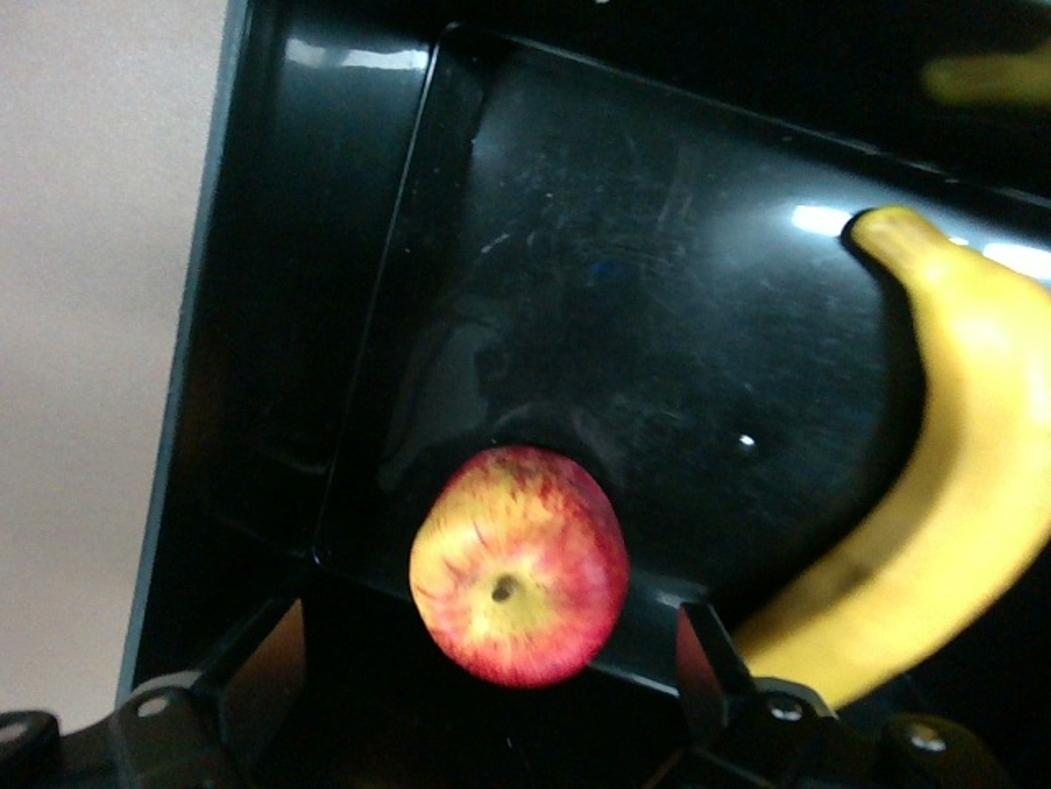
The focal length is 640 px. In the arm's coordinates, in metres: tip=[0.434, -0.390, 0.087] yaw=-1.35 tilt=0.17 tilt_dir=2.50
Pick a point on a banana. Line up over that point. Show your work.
Banana: pixel (953, 477)
Going straight down, the gripper lands at: (504, 600)
Gap right in the image ≈ 0.136 m
Gap up in the image ≈ 0.029 m
Image right, in the arm's axes = (cos(yaw), sin(yaw)) = (cos(-1.35), sin(-1.35)) = (0.219, -0.976)
Image up, in the arm's axes = (-sin(yaw), cos(yaw)) = (0.976, 0.219)
Move = gap right × image right + gap up × image up = 0.136 × (0.219, -0.976) + 0.029 × (0.976, 0.219) = (0.058, -0.126) m
New position = tip + move = (0.434, -0.390) + (0.058, -0.126) = (0.492, -0.516) m
Length of the move = √(0.058² + (-0.126)²) = 0.139 m
Lined up already (within 0.02 m)? 0.139 ≥ 0.02, so no
